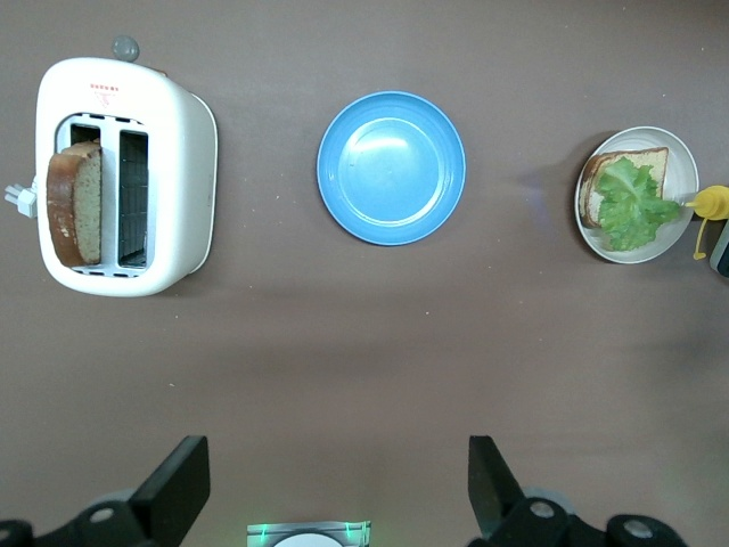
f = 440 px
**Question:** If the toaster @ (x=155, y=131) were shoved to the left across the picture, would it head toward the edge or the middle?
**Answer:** The edge.

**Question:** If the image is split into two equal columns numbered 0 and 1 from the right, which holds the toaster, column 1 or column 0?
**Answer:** Column 1.

